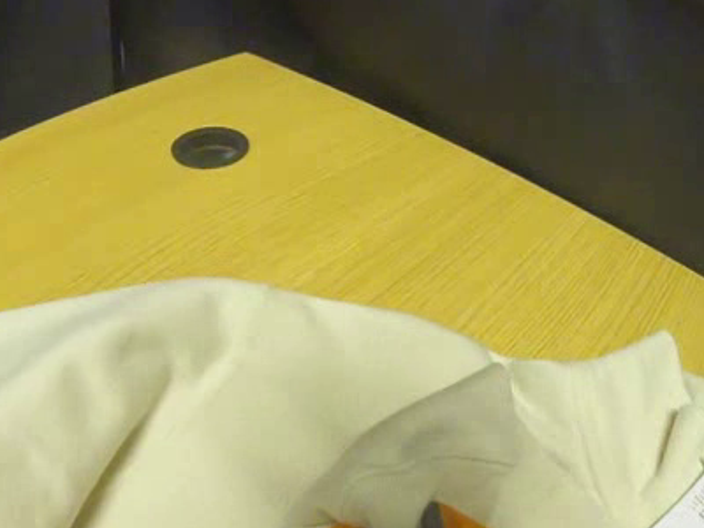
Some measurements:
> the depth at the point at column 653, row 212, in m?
Around 0.359 m
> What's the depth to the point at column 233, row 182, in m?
Around 0.357 m
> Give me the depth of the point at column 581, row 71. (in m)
Around 0.345 m
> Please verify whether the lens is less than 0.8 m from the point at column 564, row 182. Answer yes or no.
Yes
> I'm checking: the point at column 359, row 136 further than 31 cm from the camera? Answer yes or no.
Yes
